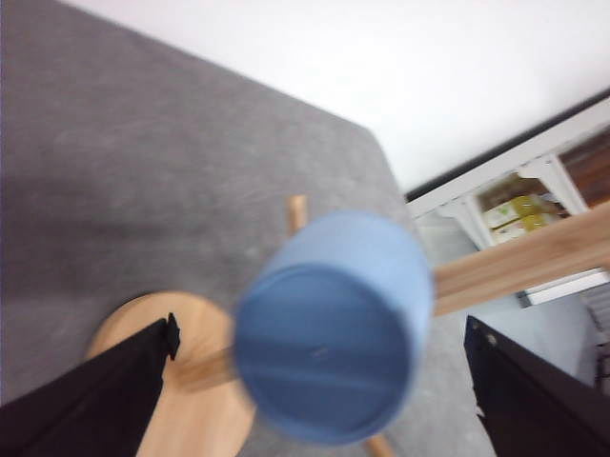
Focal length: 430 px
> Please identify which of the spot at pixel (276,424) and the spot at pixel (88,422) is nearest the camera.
the spot at pixel (88,422)
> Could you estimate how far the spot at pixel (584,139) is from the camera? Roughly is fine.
around 58 inches
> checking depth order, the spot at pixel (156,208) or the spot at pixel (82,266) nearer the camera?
the spot at pixel (82,266)
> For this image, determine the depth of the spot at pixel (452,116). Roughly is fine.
around 44 inches
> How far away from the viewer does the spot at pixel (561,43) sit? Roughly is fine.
around 38 inches
